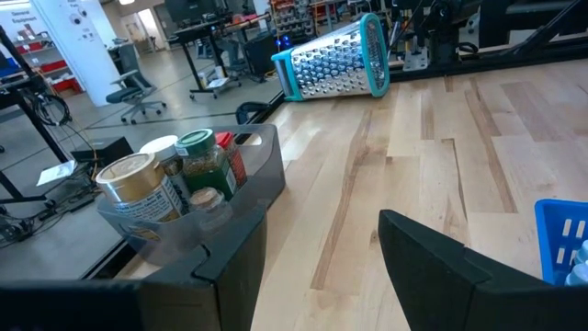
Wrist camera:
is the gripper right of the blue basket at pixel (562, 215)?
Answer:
no
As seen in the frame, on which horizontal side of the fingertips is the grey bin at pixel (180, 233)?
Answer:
left
